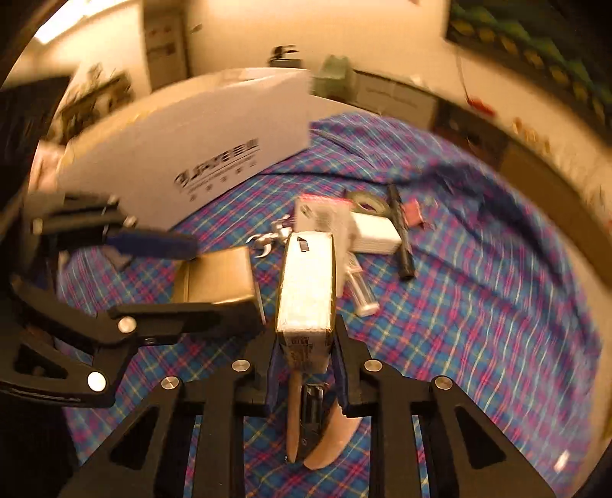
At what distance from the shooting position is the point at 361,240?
0.608 feet

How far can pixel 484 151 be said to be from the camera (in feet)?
3.283

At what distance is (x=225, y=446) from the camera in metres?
0.042

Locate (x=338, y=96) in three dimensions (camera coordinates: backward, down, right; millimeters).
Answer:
(-1676, -1419, 286)

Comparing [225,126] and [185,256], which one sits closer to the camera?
[185,256]

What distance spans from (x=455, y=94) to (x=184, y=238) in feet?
5.973

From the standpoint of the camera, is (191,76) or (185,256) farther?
(191,76)

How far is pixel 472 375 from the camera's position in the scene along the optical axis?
13.1 cm

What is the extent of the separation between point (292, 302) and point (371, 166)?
0.253 m

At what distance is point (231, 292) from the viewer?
0.126 metres

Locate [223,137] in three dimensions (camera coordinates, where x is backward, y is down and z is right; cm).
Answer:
(-20.2, -12.1, -8.2)

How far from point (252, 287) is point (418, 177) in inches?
9.40

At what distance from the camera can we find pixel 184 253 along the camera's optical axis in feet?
0.429

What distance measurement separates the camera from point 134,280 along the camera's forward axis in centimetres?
18.1

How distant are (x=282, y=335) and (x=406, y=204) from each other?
0.209 metres

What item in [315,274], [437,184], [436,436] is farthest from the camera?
[437,184]

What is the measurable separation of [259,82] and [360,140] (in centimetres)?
20.2

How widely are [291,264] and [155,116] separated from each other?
0.167m

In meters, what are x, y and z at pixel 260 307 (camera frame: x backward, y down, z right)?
(-0.142, 0.029, -0.028)

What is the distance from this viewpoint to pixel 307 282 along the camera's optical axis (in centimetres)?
9.7

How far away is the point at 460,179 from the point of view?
23.6 centimetres

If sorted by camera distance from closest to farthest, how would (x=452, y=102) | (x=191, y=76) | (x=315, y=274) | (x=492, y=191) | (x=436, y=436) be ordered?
1. (x=436, y=436)
2. (x=315, y=274)
3. (x=492, y=191)
4. (x=452, y=102)
5. (x=191, y=76)

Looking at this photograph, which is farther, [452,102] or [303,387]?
[452,102]
